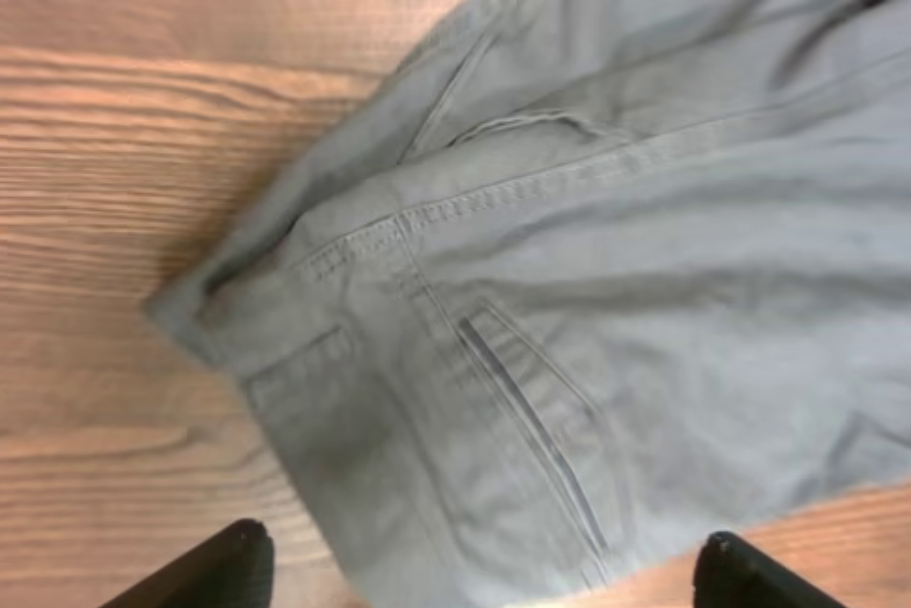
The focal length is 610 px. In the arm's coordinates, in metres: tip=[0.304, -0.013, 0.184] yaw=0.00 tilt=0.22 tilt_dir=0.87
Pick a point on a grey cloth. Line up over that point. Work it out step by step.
Grey cloth: at (650, 290)
Going straight down, the gripper lands at: (425, 289)
Error right in the image ≈ 0.111 m
Error up in the image ≈ -0.003 m
Image right, in the arm's axes = (cos(yaw), sin(yaw)) = (cos(0.00), sin(0.00)) = (1.000, 0.000)
Image up, in the arm's axes = (-sin(yaw), cos(yaw)) = (0.000, 1.000)
Move = error right * image right + error up * image up = 0.111 * (1.000, 0.000) + (-0.003) * (0.000, 1.000) = (0.111, -0.003) m
New position = tip + move = (0.304, -0.013) + (0.111, -0.003) = (0.415, -0.016) m
Distance to move = sqrt(0.111^2 + (-0.003)^2) = 0.111 m
Lined up already (within 0.02 m)? 0.111 >= 0.02, so no
